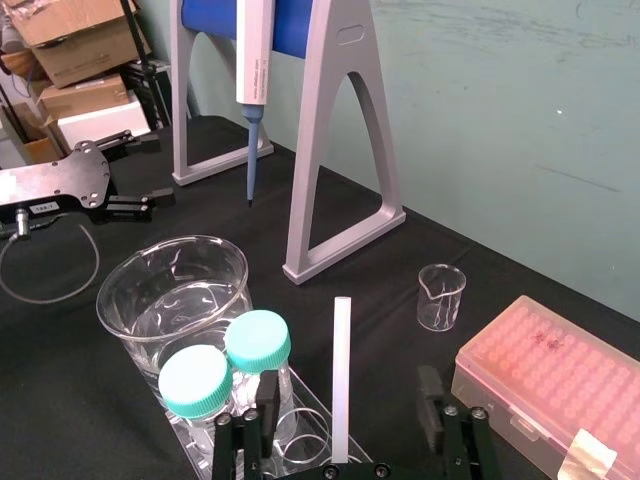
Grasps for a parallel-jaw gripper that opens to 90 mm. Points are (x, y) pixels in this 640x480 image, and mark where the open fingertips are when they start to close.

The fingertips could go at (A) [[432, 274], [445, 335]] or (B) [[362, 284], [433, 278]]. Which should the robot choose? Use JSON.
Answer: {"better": "A", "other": "slips"}

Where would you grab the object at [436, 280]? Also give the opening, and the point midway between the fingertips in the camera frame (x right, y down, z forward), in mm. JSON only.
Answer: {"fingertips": [[404, 295], [472, 309]], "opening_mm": 61, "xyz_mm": [103, 51, 355]}

